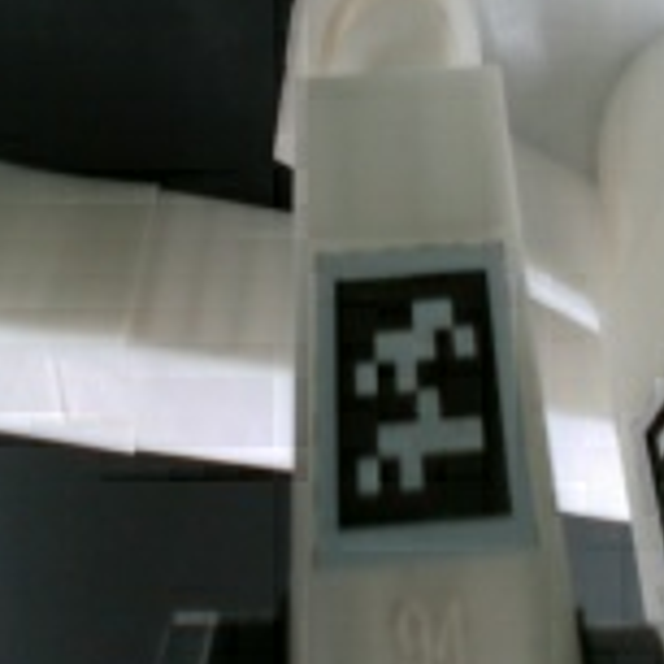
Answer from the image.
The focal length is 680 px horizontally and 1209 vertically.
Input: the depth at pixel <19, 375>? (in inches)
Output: About 5.9 in.
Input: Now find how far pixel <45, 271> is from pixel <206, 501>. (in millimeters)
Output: Somewhere around 78 mm.
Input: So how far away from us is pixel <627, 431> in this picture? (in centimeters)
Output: About 12.5 cm.
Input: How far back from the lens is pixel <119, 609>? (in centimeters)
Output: About 24.5 cm.
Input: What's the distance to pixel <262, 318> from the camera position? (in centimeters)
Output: Pixel <262, 318> sits about 14.9 cm away.
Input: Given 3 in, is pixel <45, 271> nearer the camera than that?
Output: No
